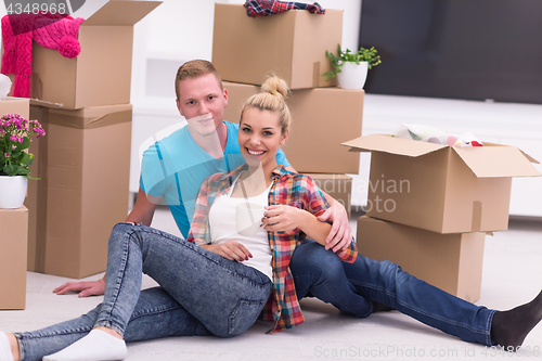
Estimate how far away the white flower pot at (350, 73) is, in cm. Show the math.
Edge pixels: (336, 75), (367, 75)
Physical size ≈ 10.9 cm
Size in the image = 367 - 336 = 31 px
Focal length ≈ 1570 px
Distance from the camera = focal length * physical size / size in the image = 1570 * 10.9 / 31 = 552.0 cm
